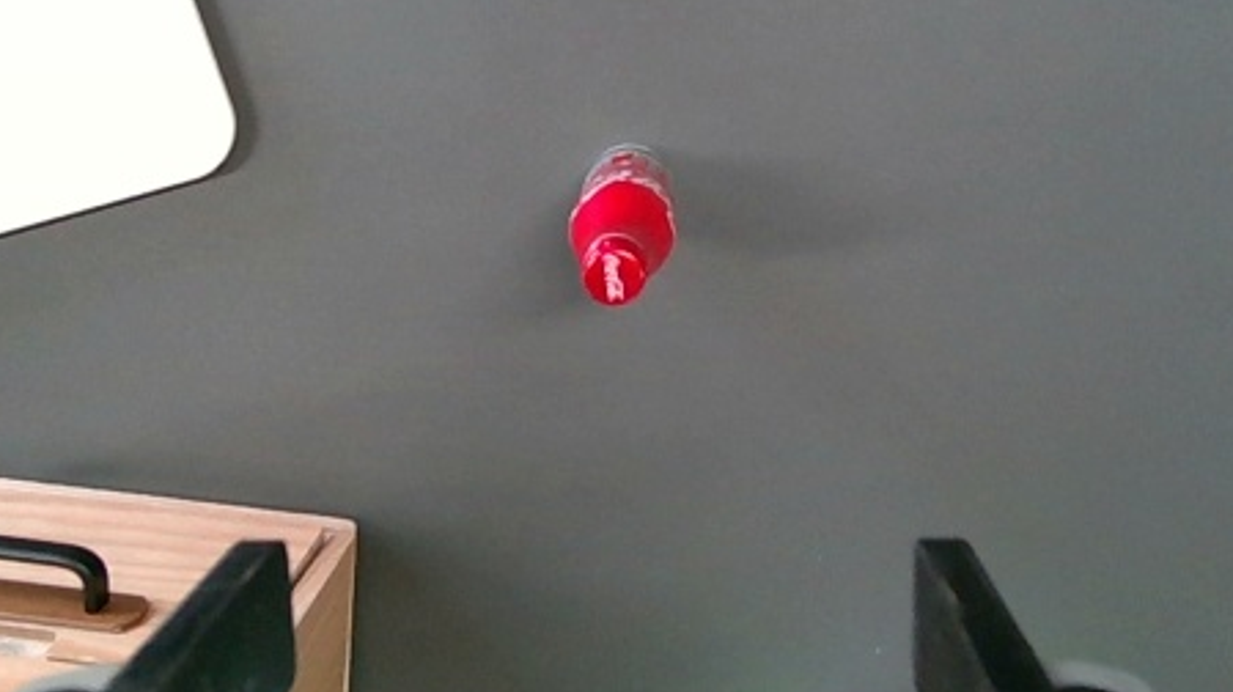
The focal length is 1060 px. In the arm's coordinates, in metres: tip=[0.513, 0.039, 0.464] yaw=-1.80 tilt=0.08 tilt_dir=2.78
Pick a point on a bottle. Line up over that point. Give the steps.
Bottle: pixel (624, 215)
Where the gripper would land: (651, 128)
Gap right in the picture ~ -0.011 m
Gap up in the picture ~ -0.023 m
Picture right, in the arm's axes = (cos(yaw), sin(yaw)) = (cos(-1.80), sin(-1.80)) = (-0.227, -0.974)
Picture up, in the arm's axes = (-sin(yaw), cos(yaw)) = (0.974, -0.227)
Move = gap right * picture right + gap up * picture up = -0.011 * (-0.227, -0.974) + (-0.023) * (0.974, -0.227) = (-0.020, 0.016) m
Goal = tip + move = (0.513, 0.039) + (-0.020, 0.016) = (0.493, 0.055) m
Length of the move = sqrt((-0.020)**2 + 0.016**2) = 0.026 m
Lined up before the move (within 0.02 m)? 0.026 >= 0.02, so no
